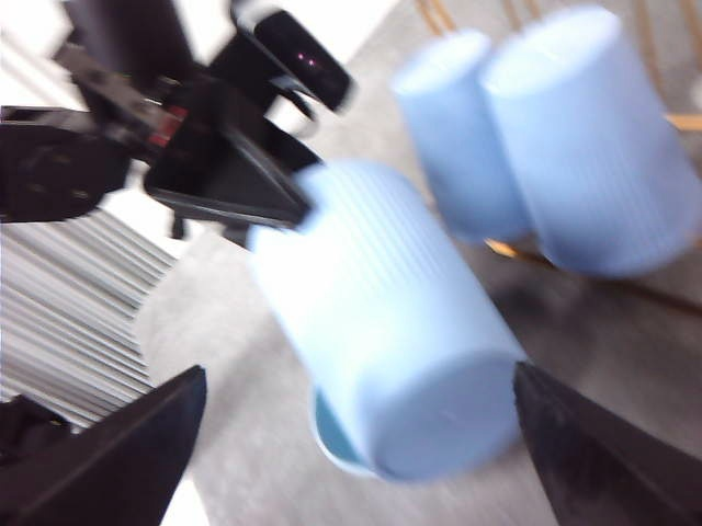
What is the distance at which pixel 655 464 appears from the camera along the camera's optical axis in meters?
0.076

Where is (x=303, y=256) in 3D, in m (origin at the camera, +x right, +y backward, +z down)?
(-0.023, -0.201, -0.002)

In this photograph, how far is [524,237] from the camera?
354mm

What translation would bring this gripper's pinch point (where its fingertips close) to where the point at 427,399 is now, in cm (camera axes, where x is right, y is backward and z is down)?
(2.3, -5.6, 2.0)

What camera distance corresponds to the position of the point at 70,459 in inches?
3.15

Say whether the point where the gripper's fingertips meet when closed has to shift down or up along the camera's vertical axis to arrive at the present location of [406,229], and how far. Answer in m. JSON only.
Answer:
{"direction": "up", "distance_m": 0.043}

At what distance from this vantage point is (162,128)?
0.751 feet

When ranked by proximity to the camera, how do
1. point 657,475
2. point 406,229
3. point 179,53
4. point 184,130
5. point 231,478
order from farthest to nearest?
1. point 231,478
2. point 179,53
3. point 184,130
4. point 406,229
5. point 657,475

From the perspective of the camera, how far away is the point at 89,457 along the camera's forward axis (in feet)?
0.264

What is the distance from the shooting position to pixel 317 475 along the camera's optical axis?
0.351 metres

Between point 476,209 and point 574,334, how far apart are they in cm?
9.1

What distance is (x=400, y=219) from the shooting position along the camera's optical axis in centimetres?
20.2

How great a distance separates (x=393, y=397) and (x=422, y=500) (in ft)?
0.478

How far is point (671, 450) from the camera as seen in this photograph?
81 mm

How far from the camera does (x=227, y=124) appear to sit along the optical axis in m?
0.221

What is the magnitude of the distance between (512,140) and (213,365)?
0.424 metres

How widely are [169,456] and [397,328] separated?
0.312 ft

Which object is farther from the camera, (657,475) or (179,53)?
(179,53)

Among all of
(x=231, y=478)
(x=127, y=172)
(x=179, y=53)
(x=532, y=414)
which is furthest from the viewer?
(x=231, y=478)

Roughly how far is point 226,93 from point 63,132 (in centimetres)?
8.8

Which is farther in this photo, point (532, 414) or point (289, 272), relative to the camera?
point (289, 272)

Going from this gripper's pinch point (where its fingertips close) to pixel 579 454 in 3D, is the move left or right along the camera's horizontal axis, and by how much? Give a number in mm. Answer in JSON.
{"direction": "right", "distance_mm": 40}

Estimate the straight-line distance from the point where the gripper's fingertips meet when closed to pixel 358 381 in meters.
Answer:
0.061

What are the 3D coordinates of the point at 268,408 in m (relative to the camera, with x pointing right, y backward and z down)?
(-0.080, -0.433, 0.129)

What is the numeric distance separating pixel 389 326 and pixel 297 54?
0.547 ft

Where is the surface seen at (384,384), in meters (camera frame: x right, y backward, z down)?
(0.009, -0.176, 0.044)

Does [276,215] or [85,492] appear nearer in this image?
[85,492]
